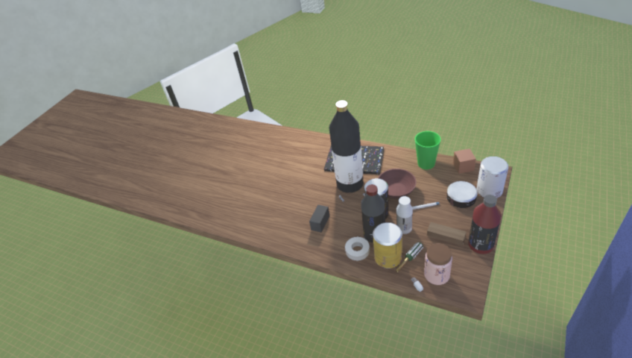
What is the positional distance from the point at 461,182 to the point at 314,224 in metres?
0.461

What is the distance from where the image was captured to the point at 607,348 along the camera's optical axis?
128.1cm

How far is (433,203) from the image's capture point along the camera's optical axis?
134.8 cm

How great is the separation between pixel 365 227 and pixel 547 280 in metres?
1.243

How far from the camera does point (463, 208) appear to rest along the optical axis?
1329 mm

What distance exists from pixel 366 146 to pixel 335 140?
0.971ft

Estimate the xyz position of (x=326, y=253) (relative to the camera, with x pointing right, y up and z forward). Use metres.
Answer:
(0.031, -0.210, 1.277)

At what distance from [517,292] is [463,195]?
37.69 inches

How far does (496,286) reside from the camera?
2048mm

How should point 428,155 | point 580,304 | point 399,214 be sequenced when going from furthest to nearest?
point 580,304 > point 428,155 > point 399,214

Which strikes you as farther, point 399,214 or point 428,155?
point 428,155

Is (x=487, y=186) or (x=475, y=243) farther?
(x=487, y=186)

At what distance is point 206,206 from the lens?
146.9 cm

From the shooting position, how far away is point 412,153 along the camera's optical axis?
152.6 cm

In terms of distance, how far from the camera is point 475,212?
1.148 m

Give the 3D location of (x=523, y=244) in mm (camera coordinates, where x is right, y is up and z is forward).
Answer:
(1007, -316, 2190)

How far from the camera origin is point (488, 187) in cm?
130.8
